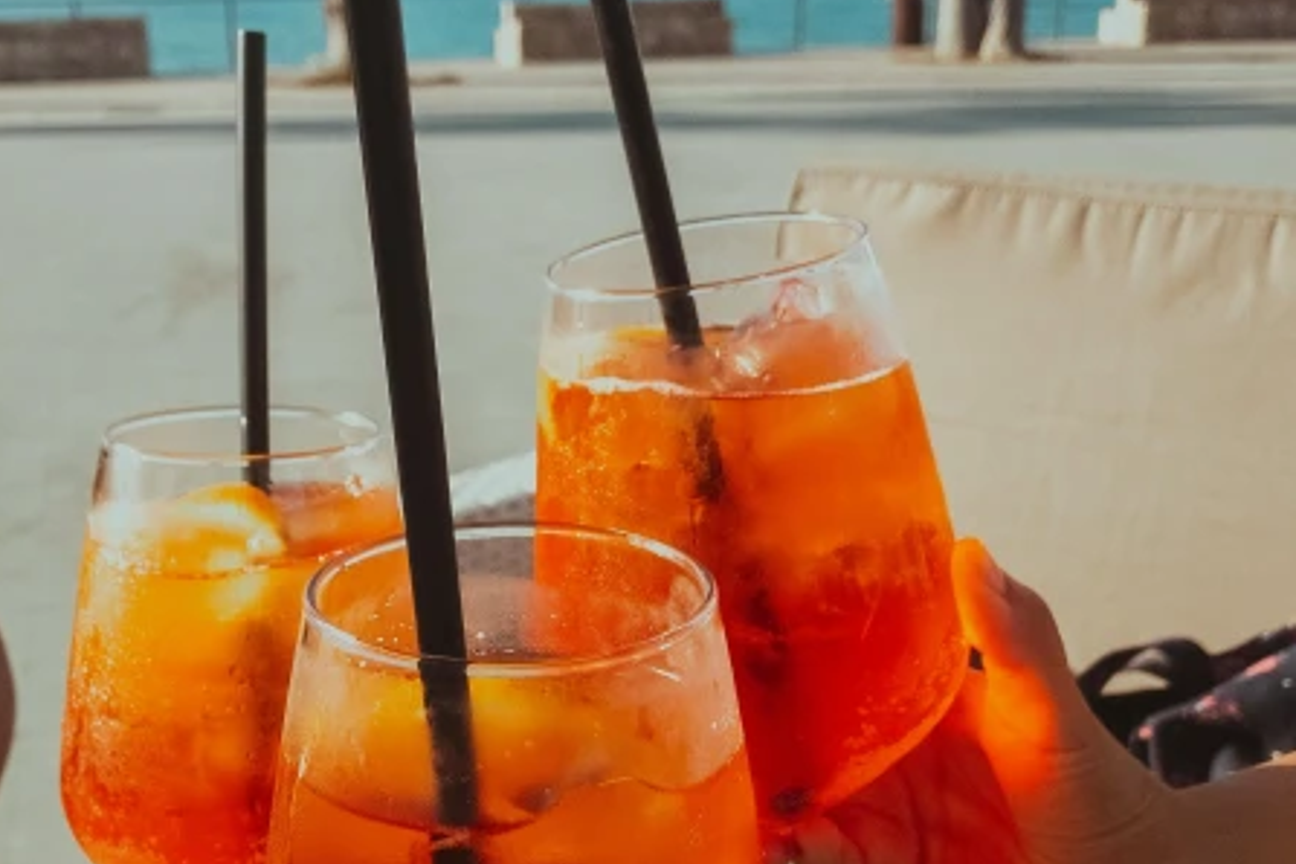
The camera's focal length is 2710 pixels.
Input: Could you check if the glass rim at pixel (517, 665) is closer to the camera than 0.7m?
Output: Yes
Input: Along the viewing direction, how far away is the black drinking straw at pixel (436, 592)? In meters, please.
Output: 0.423
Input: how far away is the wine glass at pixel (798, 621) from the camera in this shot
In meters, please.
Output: 0.526
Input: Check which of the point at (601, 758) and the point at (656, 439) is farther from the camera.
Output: point at (656, 439)
